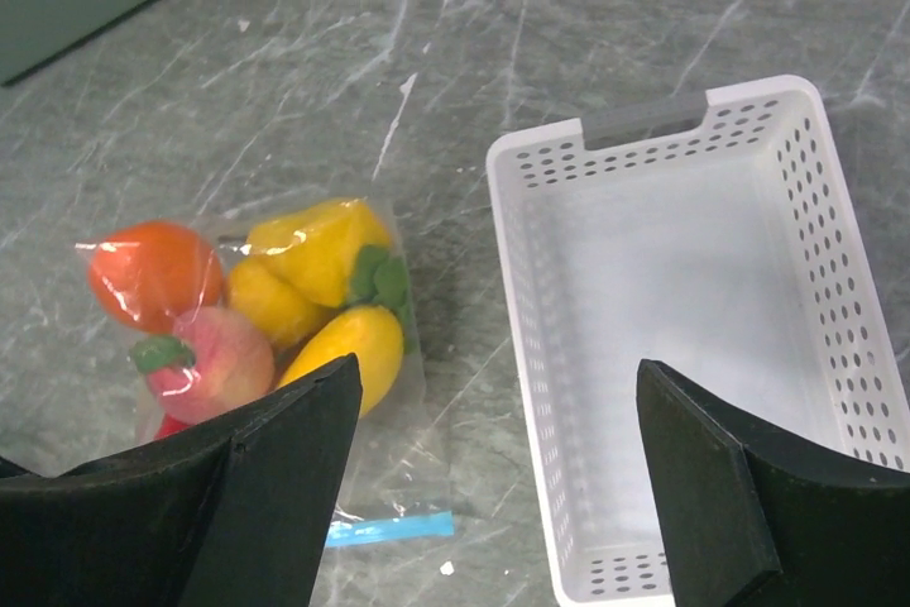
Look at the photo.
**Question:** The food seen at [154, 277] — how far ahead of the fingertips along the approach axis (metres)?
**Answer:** 0.148 metres

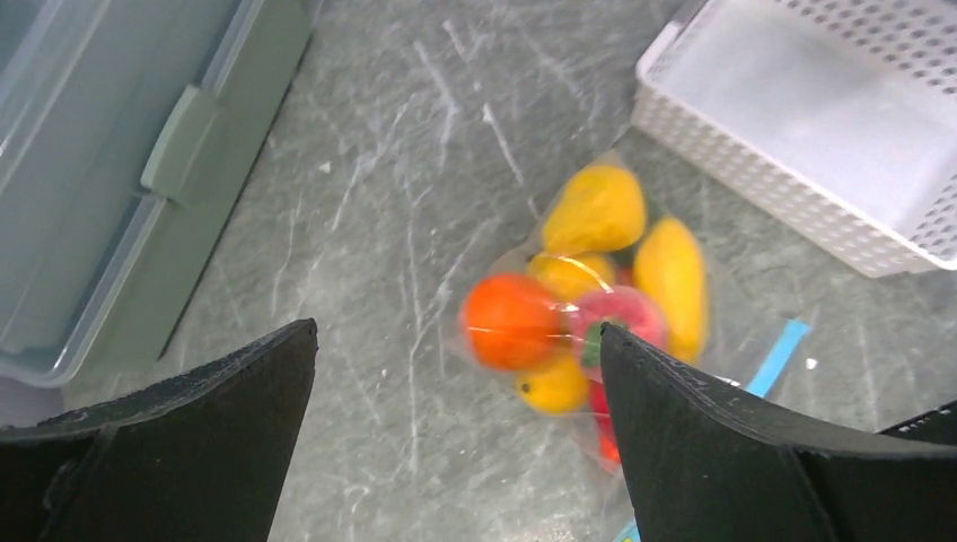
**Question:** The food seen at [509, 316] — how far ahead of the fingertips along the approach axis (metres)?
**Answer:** 0.112 metres

